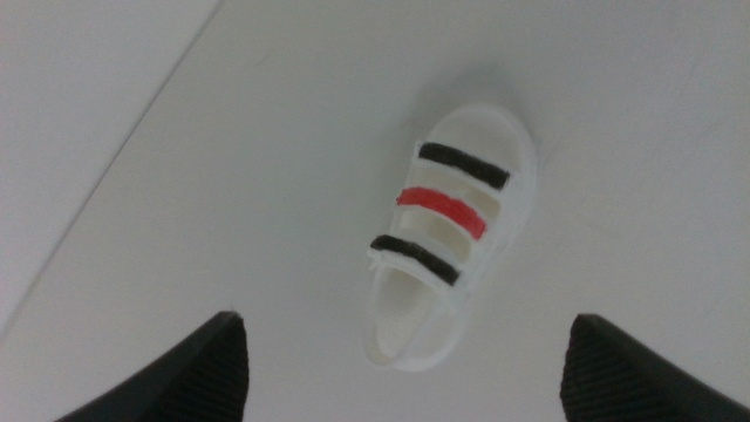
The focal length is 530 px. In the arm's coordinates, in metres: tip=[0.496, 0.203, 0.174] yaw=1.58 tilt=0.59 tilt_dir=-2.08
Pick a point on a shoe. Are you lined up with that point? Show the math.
Shoe: pixel (448, 236)
Where the gripper would land: (547, 262)
Offset right in the picture ≈ -0.034 m
Offset up in the picture ≈ 0.013 m
Picture right, in the arm's axes = (cos(yaw), sin(yaw)) = (cos(1.58), sin(1.58)) = (-0.009, 1.000)
Picture up, in the arm's axes = (-sin(yaw), cos(yaw)) = (-1.000, -0.009)
Move = offset right × picture right + offset up × picture up = -0.034 × (-0.009, 1.000) + 0.013 × (-1.000, -0.009) = (-0.013, -0.034) m
Target = tip + move = (0.496, 0.203) + (-0.013, -0.034) = (0.483, 0.169) m
Distance to move = √((-0.013)² + (-0.034)²) = 0.036 m
Lined up (within 0.02 m)? 0.036 ≥ 0.02, so no
